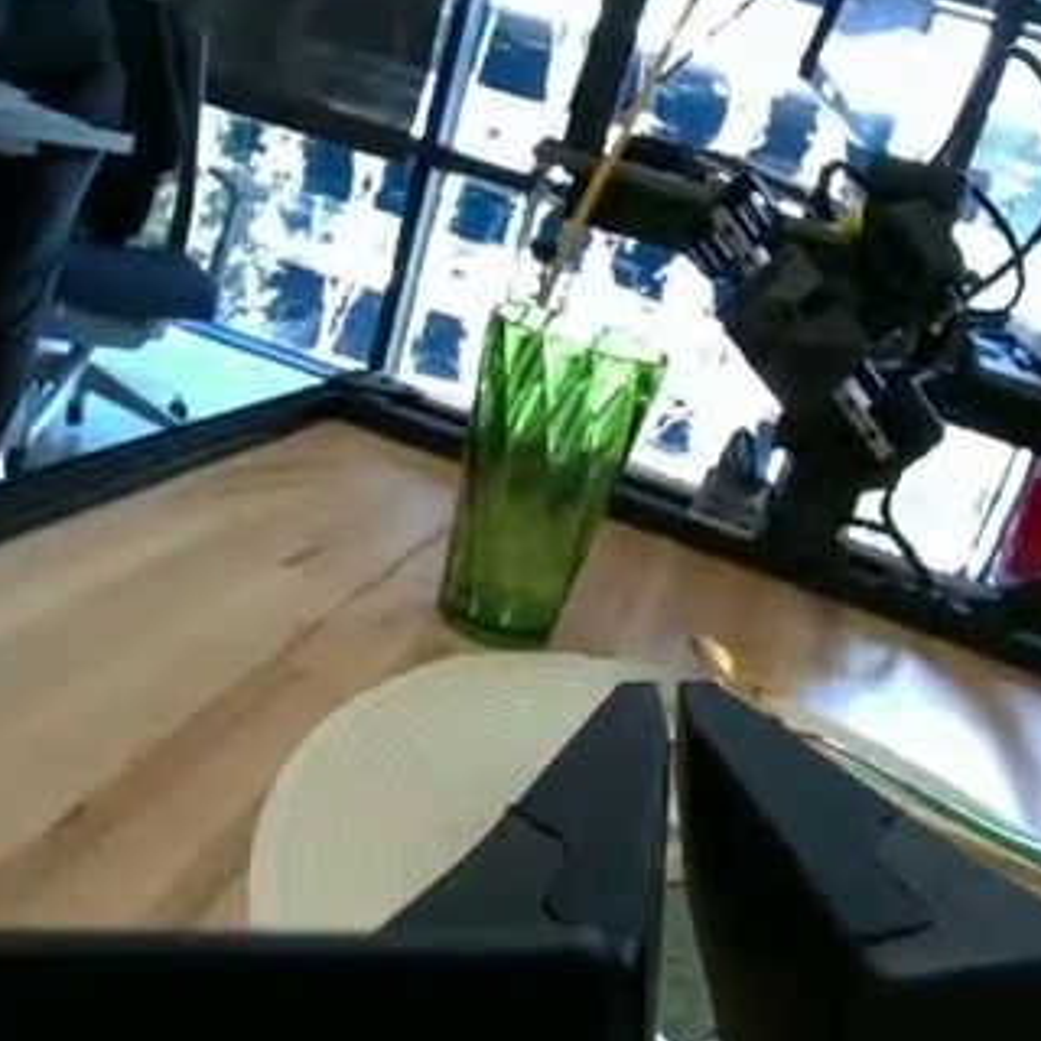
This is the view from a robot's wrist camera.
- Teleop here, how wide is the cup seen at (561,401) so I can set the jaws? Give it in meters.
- 0.071 meters.
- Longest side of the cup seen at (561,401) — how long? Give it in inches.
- 6.2 inches.
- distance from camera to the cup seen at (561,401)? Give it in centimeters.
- 48.5 centimeters.
